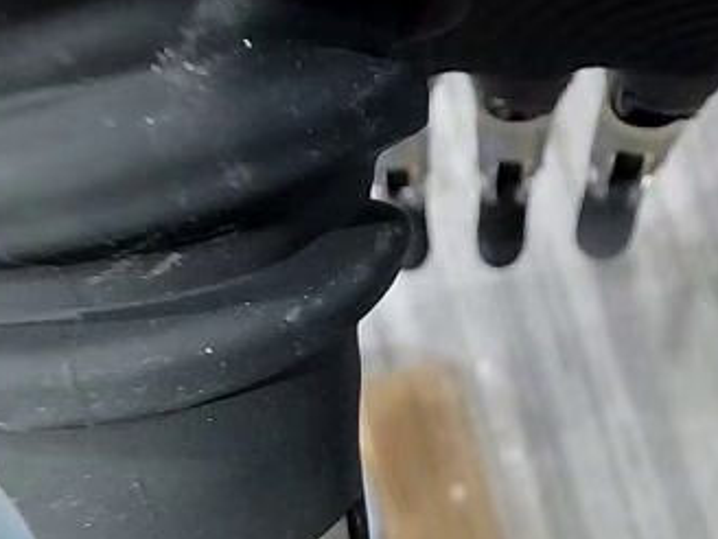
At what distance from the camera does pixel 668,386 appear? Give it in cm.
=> 51.8 centimetres
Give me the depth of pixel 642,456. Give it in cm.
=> 52.1 centimetres
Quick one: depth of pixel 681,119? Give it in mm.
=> 133 millimetres
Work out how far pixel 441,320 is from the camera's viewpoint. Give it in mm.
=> 602 millimetres
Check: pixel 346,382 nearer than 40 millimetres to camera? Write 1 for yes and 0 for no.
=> 0
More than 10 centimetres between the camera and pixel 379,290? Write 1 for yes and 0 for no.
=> 0
